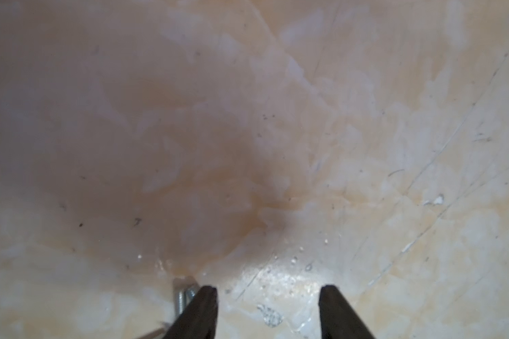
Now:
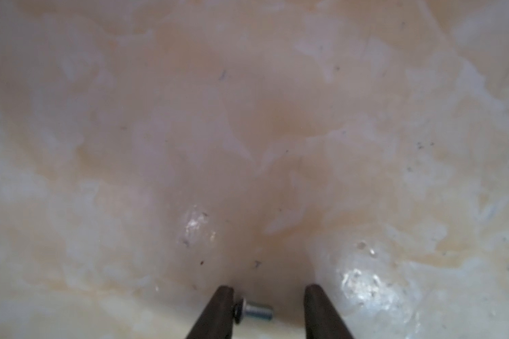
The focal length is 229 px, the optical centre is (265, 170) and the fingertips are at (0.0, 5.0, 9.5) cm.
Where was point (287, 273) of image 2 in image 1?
[167, 227]
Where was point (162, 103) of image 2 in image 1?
[31, 71]
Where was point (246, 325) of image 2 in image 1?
[130, 281]
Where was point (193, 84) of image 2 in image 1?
[65, 56]
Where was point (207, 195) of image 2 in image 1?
[84, 159]
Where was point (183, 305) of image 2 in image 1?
[62, 271]
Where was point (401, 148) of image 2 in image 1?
[252, 119]
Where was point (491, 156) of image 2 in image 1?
[313, 125]
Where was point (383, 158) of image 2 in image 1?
[238, 126]
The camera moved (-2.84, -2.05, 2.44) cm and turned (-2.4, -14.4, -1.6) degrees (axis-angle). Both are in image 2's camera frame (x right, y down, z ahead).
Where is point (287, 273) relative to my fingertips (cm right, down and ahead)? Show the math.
In image 1: (167, 227)
Lens distortion: small
With the camera's turn undone = (167, 227) rotated by (2.4, 14.4, 1.6) degrees = (229, 211)
Shift in y = 211 - 273 = -62 px
Pixels from centre = 211 - 170 = 41 px
Depth = (focal length · move down - pixels from centre · move ahead) / shift = (229 · (-2.05) - 41 · 2.44) / (-62) = (-469.45 - 100.04) / (-62) = -569.49 / (-62) = 9.2 cm
Right of the camera ≈ 0.9 cm
Down from the camera ≈ 3.9 cm
Offset = (right, down, depth) - fingertips = (0.9, 3.9, 9.2) - (0.0, 5.0, 9.5) = (0.9, -1.1, -0.3) cm
Between the fingers? maybe
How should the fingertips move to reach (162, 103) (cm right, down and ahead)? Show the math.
In image 1: (31, 71)
Lens distortion: small
With the camera's turn undone = (31, 71) rotated by (2.4, 14.4, 1.6) degrees = (126, 74)
Shift in x = 126 - 162 = -36 px
Pixels from centre = 126 - 265 = -139 px
Depth = (focal length · move right - pixels from centre · move ahead) / shift = (229 · (-2.84) - (-139) · 2.44) / (-36) = (-650.36 - (-339.16)) / (-36) = -311.2 / (-36) = 8.6 cm
Right of the camera = (x - centre x) · depth / focal length = (162 - 265) · 8.6 / 229 = -3.9 cm
Down from the camera = (y - centre y) · depth / focal length = (103 - 170) · 8.6 / 229 = -2.5 cm
Offset = (right, down, depth) - fingertips = (-3.9, -2.5, 8.6) - (0.0, 5.0, 9.5) = (-3.9, -7.5, -0.9) cm
Between the fingers? no
